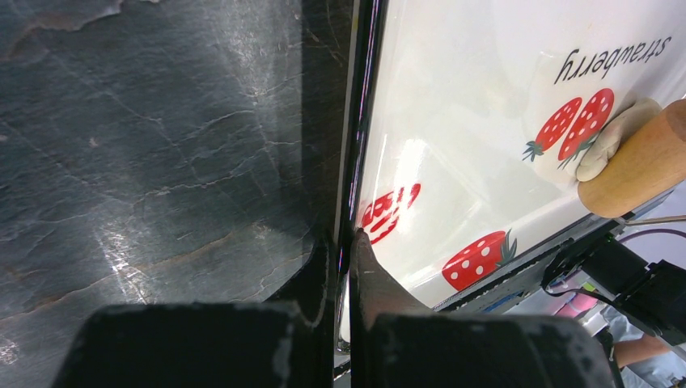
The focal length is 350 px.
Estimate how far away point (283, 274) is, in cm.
15.4
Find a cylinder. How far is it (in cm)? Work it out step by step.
Position in the image: (644, 170)
Opposite edges: (626, 141), (666, 189)
Size in pixels = sqrt((666 - 626)^2 + (189 - 141)^2) = 62 px
Real size: about 4.1 cm
Distance from the camera = focal length * real size / size in pixels = 350 * 4.1 / 62 = 23.1 cm
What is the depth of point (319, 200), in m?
0.136
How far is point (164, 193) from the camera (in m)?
0.098
